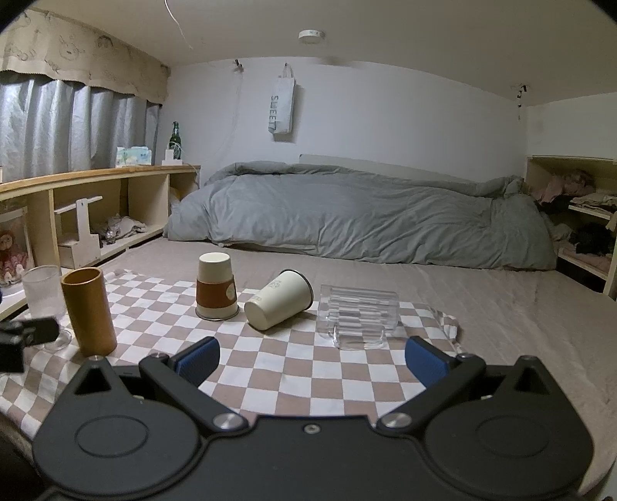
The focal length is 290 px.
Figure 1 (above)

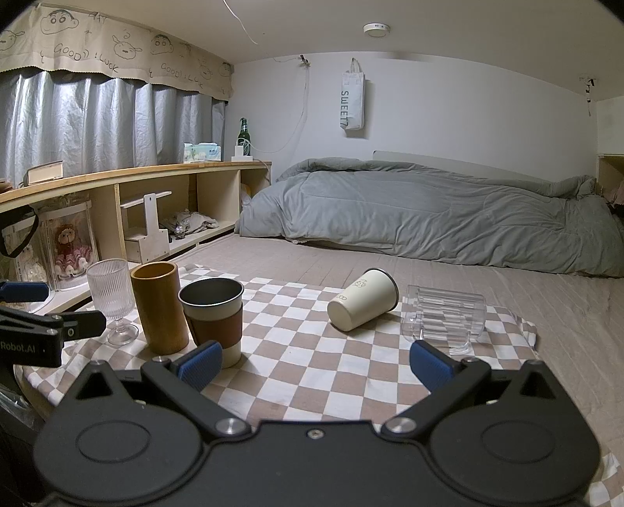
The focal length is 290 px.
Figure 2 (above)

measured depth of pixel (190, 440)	48 millimetres
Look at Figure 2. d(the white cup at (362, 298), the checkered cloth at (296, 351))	130 millimetres
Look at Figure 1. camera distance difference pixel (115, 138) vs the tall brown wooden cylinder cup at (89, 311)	762 millimetres
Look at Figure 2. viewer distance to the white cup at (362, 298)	446 millimetres
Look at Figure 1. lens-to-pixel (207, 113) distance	1360 millimetres
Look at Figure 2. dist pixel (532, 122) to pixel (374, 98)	890 millimetres
